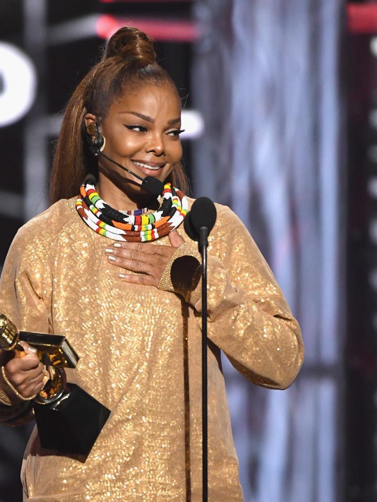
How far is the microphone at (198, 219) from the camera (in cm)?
1591.0
